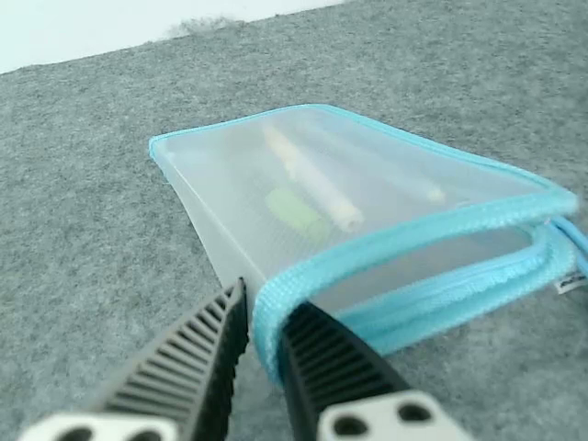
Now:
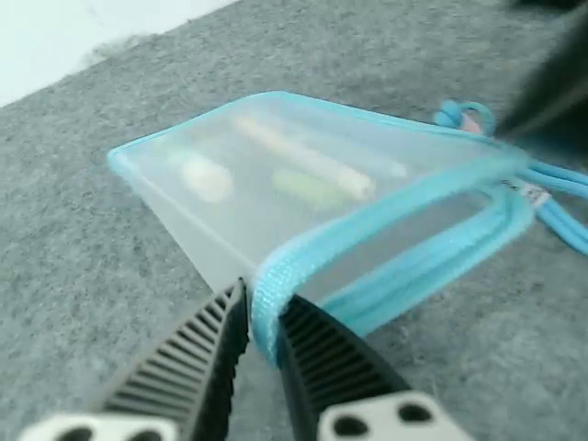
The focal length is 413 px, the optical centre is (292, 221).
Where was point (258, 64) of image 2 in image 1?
[338, 72]
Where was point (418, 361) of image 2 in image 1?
[456, 400]
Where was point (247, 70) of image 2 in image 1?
[326, 75]
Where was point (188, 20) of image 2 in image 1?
[276, 15]
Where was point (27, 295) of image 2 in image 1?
[76, 246]
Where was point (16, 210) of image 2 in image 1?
[79, 161]
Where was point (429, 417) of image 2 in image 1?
on the gripper
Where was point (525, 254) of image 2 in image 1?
[580, 320]
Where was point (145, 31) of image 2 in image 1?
[233, 16]
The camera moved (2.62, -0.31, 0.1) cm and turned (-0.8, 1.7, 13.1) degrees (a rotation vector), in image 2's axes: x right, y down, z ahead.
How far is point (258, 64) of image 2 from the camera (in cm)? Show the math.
In image 1: (338, 72)
Lens distortion: small
With the camera's turn undone = (338, 72) rotated by (0.8, -1.7, -13.1) degrees = (290, 61)
Disparity in x = 290 - 258 = 32 px
Pixels from centre = 290 - 292 = -2 px
Depth = (focal length · move right - pixels from centre · move ahead) / disparity = (413 · 2.62 - (-2) · 0.1) / 32 = (1082.06 - (-0.2)) / 32 = 1082.26 / 32 = 33.8 cm
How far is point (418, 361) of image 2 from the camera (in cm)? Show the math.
In image 1: (456, 400)
Lens distortion: small
With the camera's turn undone = (456, 400) rotated by (0.8, -1.7, -13.1) degrees = (476, 351)
Disparity in x = 476 - 418 = 58 px
Pixels from centre = 476 - 292 = 184 px
Depth = (focal length · move right - pixels from centre · move ahead) / disparity = (413 · 2.62 - 184 · 0.1) / 58 = (1082.06 - 18.4) / 58 = 1063.66 / 58 = 18.3 cm
